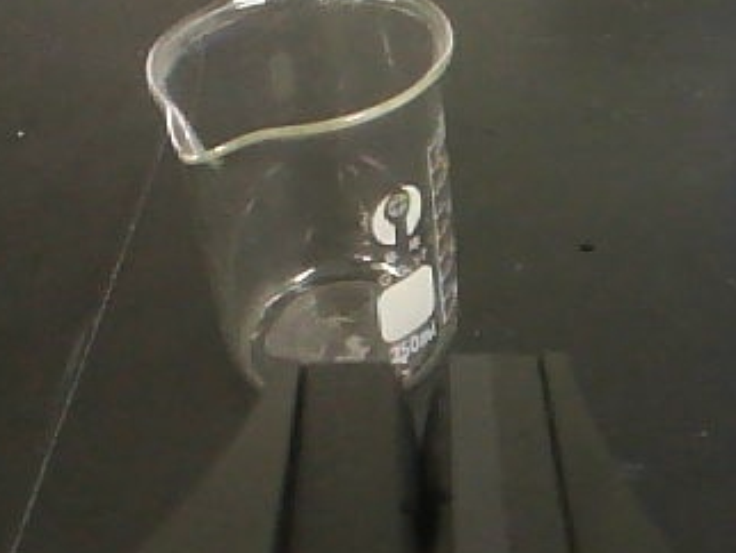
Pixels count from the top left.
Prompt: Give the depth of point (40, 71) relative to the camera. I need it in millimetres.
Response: 494

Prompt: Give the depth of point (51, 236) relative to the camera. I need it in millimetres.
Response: 399

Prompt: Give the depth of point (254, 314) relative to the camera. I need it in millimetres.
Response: 298

